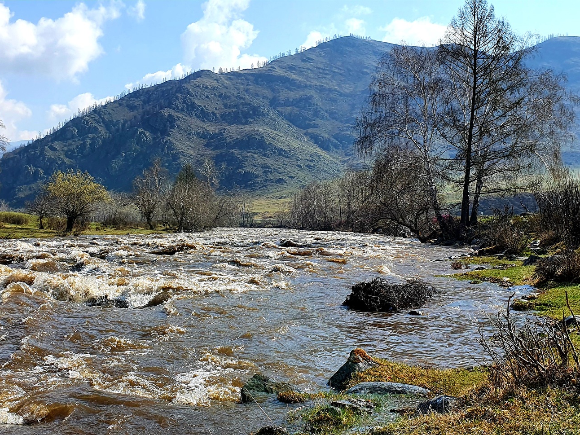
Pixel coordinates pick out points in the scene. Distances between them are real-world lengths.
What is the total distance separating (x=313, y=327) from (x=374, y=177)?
64.1 ft

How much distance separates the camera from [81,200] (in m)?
42.4

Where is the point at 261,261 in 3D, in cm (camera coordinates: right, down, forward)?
(-127, 194, 1902)

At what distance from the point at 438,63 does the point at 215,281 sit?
20829 millimetres

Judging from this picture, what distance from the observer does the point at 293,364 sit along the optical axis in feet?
21.8

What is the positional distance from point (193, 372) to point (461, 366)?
12.2 feet

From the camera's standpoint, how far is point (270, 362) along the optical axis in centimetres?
673

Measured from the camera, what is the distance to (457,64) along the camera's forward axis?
25755mm

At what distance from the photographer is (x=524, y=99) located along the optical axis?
81.4ft

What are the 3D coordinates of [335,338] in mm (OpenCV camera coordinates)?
(806, 2182, 7983)

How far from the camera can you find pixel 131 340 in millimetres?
7711

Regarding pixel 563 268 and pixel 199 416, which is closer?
pixel 199 416

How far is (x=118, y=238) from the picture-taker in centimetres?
3394

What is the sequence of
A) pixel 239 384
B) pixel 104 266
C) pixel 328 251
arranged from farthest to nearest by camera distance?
pixel 328 251, pixel 104 266, pixel 239 384

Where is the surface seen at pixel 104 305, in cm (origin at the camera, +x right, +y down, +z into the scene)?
(-466, 221, 1072)

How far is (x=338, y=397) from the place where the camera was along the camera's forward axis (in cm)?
502

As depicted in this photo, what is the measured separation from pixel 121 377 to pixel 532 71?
98.2 ft

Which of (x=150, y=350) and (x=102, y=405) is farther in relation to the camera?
(x=150, y=350)

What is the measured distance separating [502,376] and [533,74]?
30631mm

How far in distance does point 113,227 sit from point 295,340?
49.3m

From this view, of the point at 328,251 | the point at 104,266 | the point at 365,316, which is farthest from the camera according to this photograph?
the point at 328,251

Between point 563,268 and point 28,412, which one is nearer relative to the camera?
point 28,412

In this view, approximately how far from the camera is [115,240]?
31023 mm
